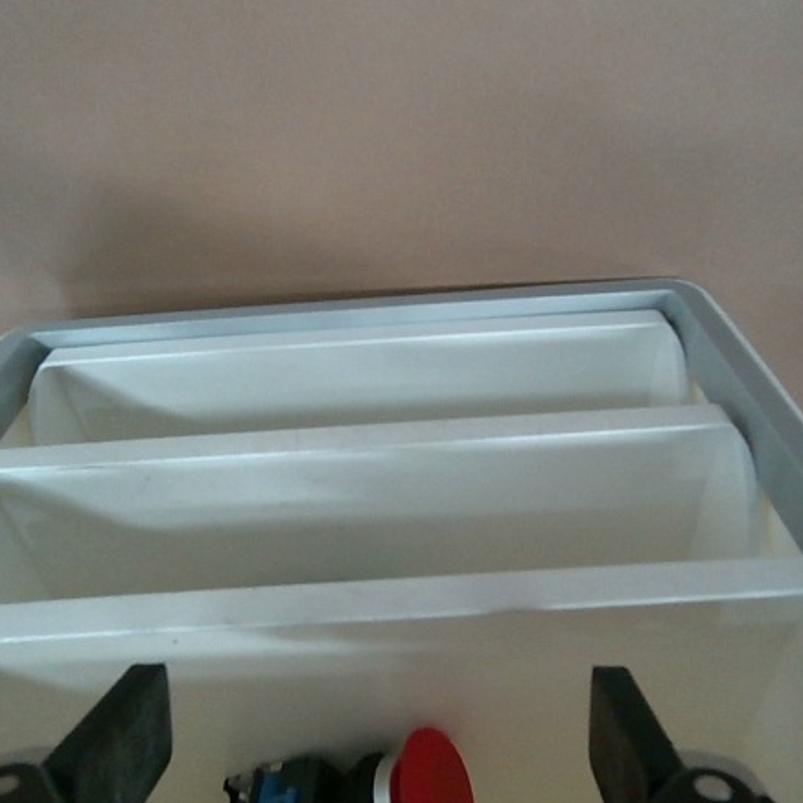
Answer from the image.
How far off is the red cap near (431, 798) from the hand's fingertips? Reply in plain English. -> The red cap near (431, 798) is 6.0 cm away.
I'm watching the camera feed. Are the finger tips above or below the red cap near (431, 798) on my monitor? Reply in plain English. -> The finger tips appear above the red cap near (431, 798) in the photo.
